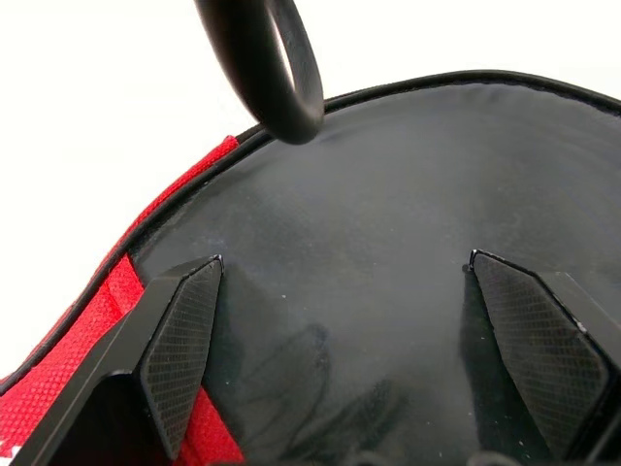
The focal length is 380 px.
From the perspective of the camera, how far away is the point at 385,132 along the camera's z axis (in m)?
0.128

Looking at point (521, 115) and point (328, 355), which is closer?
point (328, 355)

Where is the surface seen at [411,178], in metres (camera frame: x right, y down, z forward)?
(0.033, -0.016, 0.119)

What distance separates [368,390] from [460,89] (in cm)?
10.8

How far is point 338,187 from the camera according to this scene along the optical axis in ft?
0.387

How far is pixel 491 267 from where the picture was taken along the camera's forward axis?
93mm

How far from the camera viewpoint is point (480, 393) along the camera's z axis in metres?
0.088

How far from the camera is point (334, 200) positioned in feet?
0.380

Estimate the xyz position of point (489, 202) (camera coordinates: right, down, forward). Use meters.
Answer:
(0.054, -0.008, 0.114)

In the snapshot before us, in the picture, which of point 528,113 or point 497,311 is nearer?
point 497,311

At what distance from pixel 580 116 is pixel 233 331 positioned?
131 millimetres

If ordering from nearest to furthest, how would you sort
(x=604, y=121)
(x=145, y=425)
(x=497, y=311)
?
(x=145, y=425) → (x=497, y=311) → (x=604, y=121)

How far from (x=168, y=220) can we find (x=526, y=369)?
0.097 metres

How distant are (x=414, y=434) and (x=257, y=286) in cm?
5.1

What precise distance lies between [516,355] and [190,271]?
0.071 meters

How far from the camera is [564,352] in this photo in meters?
0.066

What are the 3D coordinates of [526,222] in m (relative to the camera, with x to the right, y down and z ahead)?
(0.063, -0.002, 0.110)

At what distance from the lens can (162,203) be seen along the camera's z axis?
0.111 meters

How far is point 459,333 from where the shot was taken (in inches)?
3.75

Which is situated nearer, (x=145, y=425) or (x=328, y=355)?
(x=145, y=425)

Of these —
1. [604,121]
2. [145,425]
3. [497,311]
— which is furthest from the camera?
[604,121]

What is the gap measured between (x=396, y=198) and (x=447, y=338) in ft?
0.140

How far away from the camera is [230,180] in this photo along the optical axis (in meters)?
0.120
